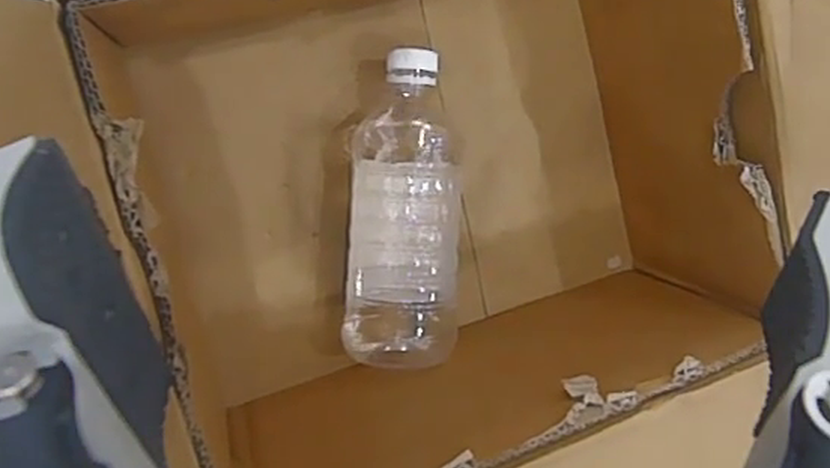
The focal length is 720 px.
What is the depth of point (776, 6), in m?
0.345
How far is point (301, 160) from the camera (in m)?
0.436
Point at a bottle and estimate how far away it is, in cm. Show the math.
Location: (403, 221)
Edges: (396, 367), (412, 47)
Size in pixels = sqrt((412 - 396)^2 + (367 - 47)^2) = 320 px
Physical size: about 17.7 cm
Distance from the camera = focal length * physical size / size in pixels = 720 * 17.7 / 320 = 39.8 cm
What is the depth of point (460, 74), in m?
0.468
